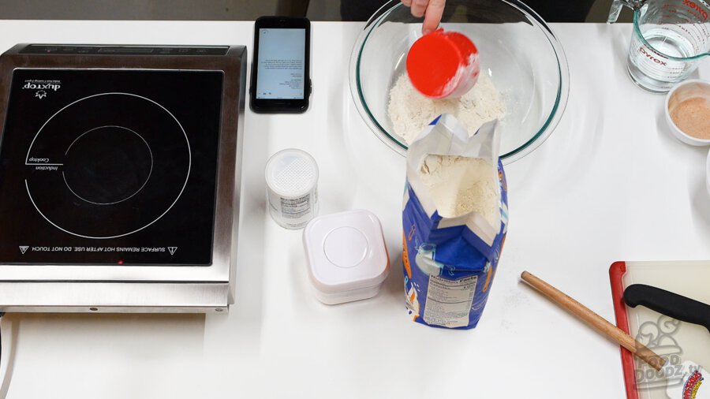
how long is the blue flour bag at (453, 221) actually, not in the image
No need to be exact. Answer in a sentence.
In real life, the blue flour bag at (453, 221) is about 24 centimetres long.

Okay, and how long is the smartphone at (281, 65)? No need to be exact. Answer in a sentence.
The actual length of the smartphone at (281, 65) is close to 14 centimetres.

will need to grip the blue flour bag at (453, 221), how wide is it
No need to be exact. Answer in a sentence.
For the blue flour bag at (453, 221), the width is 12 centimetres.

